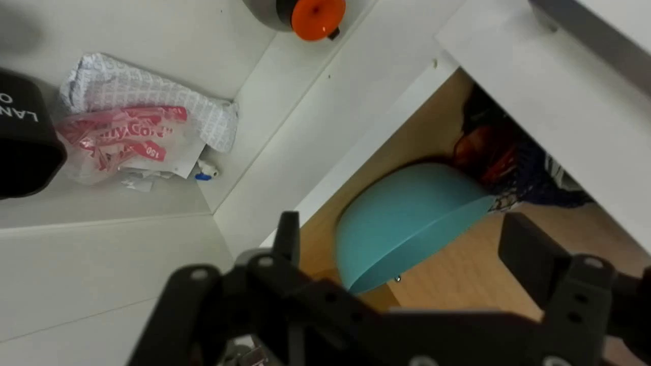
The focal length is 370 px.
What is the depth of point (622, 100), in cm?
19.4
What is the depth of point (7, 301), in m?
0.584
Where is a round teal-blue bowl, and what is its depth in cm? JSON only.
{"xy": [423, 204], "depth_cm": 30.3}
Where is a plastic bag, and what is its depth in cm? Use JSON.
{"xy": [109, 136], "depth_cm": 64.8}
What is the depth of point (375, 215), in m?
0.315
